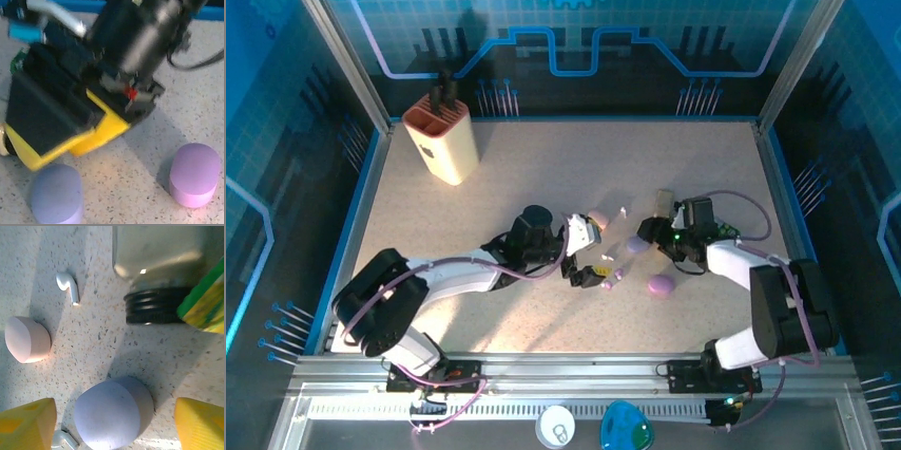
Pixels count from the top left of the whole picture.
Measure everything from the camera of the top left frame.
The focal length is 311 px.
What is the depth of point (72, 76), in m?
0.190
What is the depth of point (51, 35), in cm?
19.1
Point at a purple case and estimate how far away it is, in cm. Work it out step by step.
Location: (194, 175)
Edge pixels: (188, 207), (200, 144)
Size in the image = √((200 − 188)² + (207 − 144)²) = 64 px
True size ≈ 5.8 cm
Distance = focal length × true size ÷ size in the image = 311 × 5.8 ÷ 64 = 28.2 cm
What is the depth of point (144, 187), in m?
0.282
